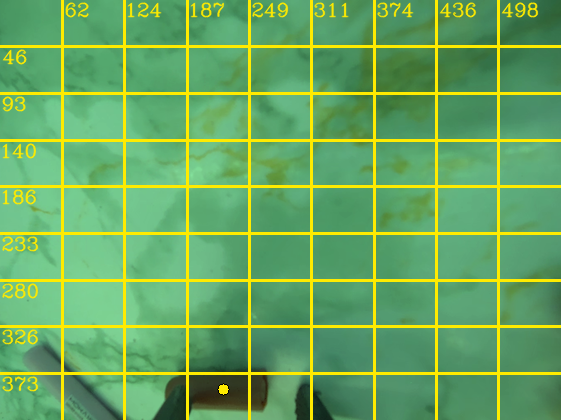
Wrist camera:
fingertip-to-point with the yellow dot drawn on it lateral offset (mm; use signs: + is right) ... -6
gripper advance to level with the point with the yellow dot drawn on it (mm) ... 6
